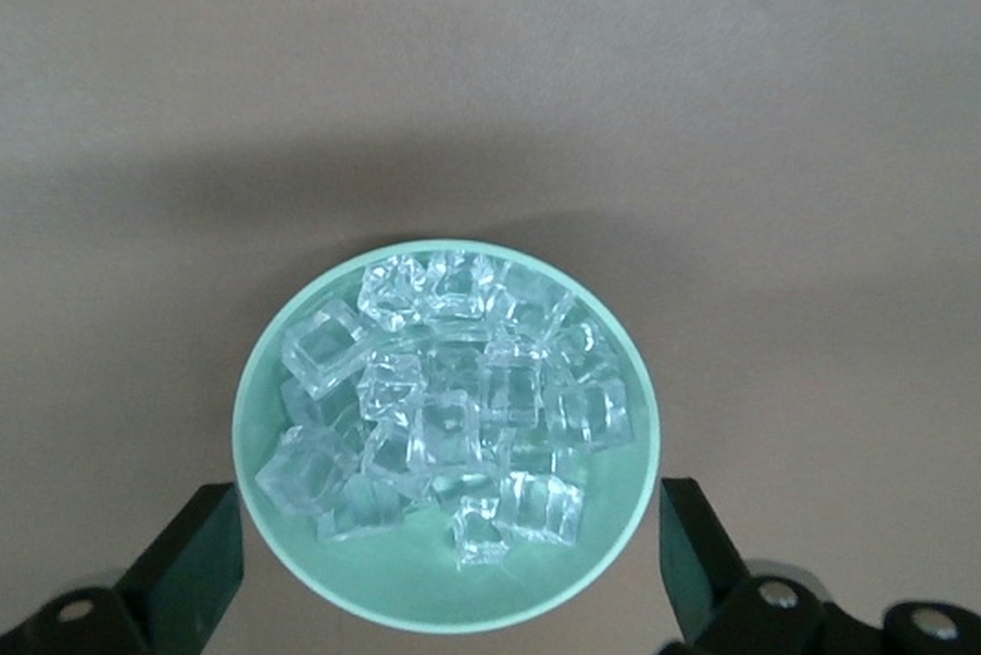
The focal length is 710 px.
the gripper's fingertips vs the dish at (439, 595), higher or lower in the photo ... higher
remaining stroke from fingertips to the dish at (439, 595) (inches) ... 2.9
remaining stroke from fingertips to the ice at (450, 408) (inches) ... 3.0
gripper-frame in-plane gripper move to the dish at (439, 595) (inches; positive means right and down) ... [-0.3, 2.9]
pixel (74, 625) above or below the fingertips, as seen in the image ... below
